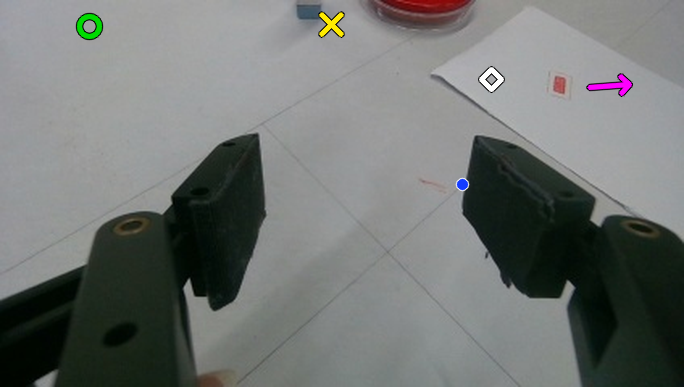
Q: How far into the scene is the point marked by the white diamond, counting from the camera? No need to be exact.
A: 20 cm
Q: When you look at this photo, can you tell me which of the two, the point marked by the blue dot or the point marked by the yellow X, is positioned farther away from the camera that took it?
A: The point marked by the yellow X
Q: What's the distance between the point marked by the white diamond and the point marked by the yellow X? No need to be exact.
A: 10 cm
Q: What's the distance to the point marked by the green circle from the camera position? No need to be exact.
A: 21 cm
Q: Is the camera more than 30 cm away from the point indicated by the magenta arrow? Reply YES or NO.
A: NO
